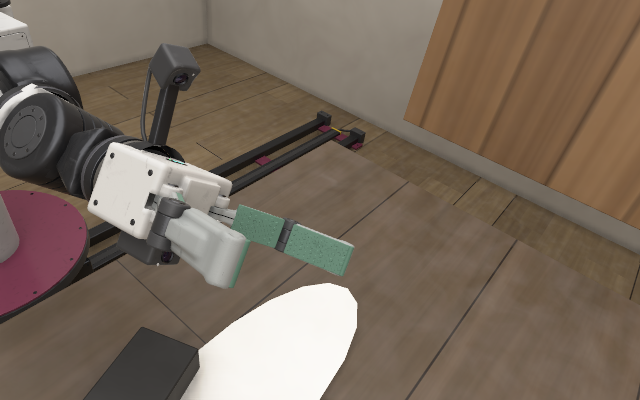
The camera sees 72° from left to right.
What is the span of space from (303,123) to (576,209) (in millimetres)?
1336

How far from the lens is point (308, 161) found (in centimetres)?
70.9

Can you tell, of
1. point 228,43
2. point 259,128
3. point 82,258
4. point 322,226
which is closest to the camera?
point 322,226

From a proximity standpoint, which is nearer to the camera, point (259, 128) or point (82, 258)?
point (82, 258)

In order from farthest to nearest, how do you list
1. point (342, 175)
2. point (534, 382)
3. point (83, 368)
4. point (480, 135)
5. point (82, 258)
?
point (82, 258) → point (480, 135) → point (342, 175) → point (534, 382) → point (83, 368)

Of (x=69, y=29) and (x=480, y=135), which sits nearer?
(x=480, y=135)

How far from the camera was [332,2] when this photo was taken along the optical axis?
2.219 meters

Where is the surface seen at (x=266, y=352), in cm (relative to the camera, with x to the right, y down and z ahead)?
(-5.3, 15.1, 43.5)

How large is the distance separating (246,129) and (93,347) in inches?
72.36

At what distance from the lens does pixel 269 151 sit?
6.632ft

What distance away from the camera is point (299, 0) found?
7.685ft

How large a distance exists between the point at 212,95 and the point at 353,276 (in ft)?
6.873

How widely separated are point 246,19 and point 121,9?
2.263 ft

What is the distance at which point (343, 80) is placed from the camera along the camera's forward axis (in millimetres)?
2387

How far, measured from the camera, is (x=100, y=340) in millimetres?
428

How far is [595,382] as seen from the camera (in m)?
0.460

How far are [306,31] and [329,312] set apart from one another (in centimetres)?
218.8

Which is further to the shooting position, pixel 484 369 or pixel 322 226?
pixel 322 226

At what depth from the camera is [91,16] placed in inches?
90.68

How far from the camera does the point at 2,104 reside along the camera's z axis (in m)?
0.362

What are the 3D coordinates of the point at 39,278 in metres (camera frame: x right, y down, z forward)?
(-0.673, 0.188, 1.054)

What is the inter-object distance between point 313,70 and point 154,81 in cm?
89.2

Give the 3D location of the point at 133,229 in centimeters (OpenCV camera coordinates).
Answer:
(-12.0, 1.9, 28.2)
